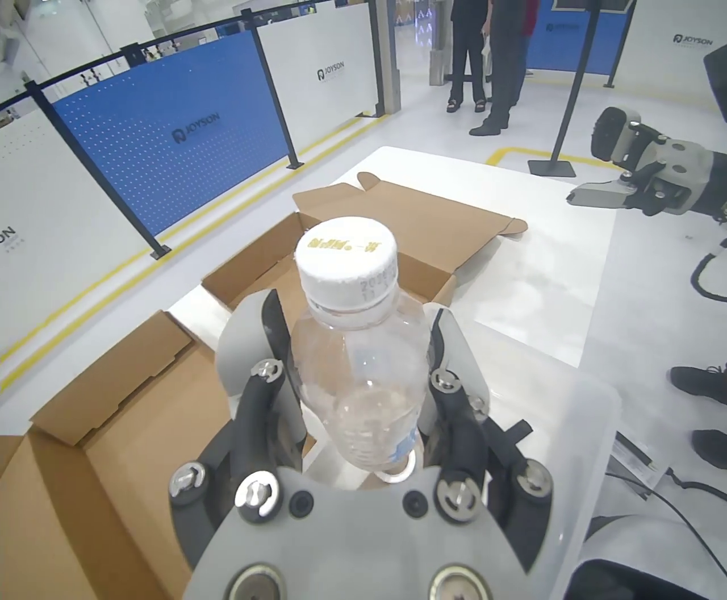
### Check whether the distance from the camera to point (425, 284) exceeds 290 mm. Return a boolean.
true

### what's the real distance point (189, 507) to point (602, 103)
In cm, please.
roughly 442.9 cm

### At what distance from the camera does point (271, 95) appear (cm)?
Close to 219.5 cm.

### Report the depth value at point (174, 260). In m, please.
Its depth is about 1.918 m.

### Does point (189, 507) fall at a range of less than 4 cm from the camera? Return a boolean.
false

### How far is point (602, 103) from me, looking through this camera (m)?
It's roughly 2.678 m from the lens.

